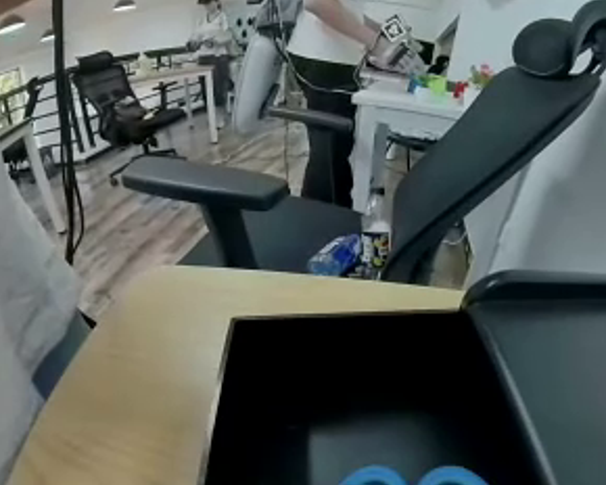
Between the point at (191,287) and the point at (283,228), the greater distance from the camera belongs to the point at (283,228).
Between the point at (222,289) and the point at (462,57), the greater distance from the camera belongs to the point at (462,57).
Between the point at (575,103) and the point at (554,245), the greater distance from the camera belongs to the point at (554,245).
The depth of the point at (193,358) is 19.1 centimeters.
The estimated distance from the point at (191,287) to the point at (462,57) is 278.6 centimeters.
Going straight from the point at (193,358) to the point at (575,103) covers 49.0 centimeters.
